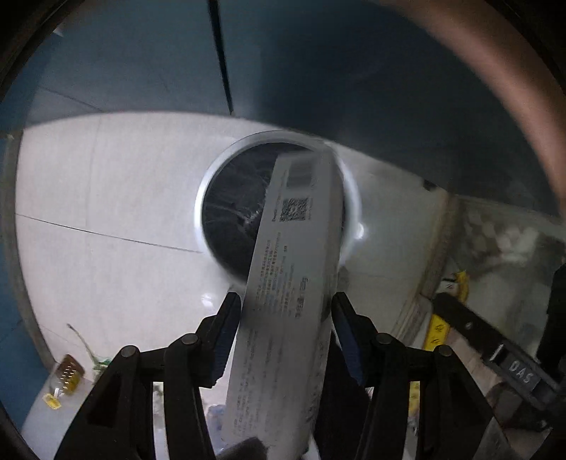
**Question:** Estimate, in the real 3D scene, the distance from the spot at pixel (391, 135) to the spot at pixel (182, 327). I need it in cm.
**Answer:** 74.7 cm

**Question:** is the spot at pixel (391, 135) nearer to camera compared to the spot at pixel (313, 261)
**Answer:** No

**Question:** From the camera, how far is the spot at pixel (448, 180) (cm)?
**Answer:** 45.2 cm

